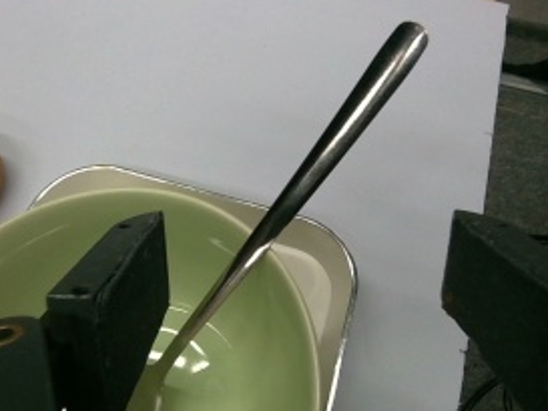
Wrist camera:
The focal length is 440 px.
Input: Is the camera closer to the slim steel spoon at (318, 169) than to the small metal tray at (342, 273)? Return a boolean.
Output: True
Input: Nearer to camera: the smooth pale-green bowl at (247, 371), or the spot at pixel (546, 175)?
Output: The smooth pale-green bowl at (247, 371)
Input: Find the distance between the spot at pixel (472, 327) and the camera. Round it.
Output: 9 cm
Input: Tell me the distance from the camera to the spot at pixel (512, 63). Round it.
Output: 116 cm
